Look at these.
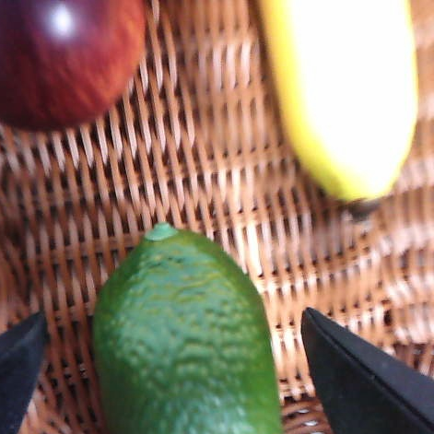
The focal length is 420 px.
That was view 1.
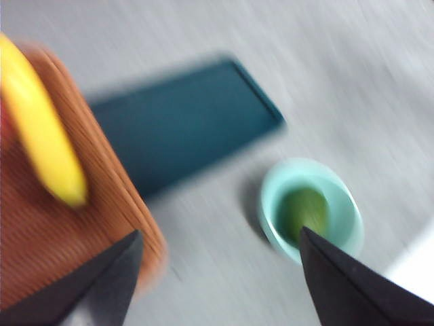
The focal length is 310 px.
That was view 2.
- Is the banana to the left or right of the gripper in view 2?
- Left.
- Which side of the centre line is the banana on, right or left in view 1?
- Right.
